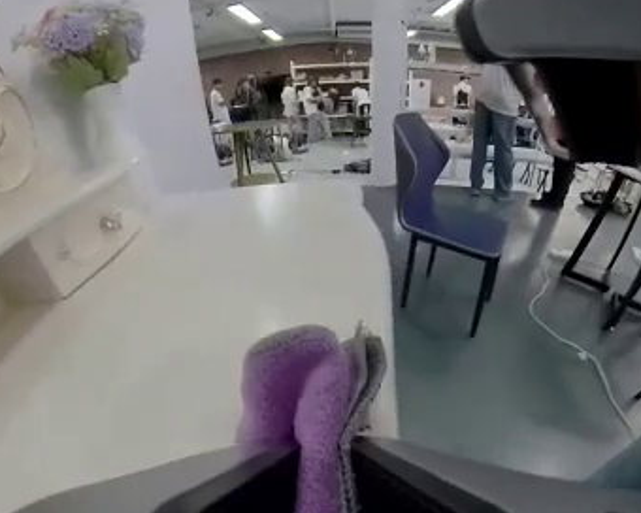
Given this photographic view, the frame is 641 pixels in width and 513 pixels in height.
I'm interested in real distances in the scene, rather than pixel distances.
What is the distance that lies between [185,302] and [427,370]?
3.423ft

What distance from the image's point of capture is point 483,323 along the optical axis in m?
1.208

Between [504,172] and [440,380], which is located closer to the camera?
[440,380]

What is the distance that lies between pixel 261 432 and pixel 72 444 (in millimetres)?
126

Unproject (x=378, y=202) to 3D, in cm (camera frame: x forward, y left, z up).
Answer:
(255.0, -51.9, 49.4)

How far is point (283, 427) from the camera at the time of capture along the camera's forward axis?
9.8 cm

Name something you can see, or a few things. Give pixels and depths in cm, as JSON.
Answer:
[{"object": "tabletop", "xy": [95, 374], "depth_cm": 15.5}, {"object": "cloth", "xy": [304, 421], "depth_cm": 9.2}, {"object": "blue chair", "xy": [449, 212], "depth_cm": 122.4}, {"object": "grey floor", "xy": [511, 355], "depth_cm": 103.8}]

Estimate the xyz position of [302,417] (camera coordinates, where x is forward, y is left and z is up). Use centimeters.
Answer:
(9.3, 0.7, -5.9)

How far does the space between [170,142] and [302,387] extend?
785mm

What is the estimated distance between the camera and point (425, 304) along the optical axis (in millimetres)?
1344

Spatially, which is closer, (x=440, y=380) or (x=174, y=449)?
(x=174, y=449)

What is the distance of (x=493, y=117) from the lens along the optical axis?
2258 mm

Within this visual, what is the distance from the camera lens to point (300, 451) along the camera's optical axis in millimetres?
86

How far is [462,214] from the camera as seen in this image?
1209mm

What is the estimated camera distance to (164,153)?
0.657 m

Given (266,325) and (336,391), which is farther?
(266,325)

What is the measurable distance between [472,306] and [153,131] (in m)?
1.468

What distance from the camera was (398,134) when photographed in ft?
3.221
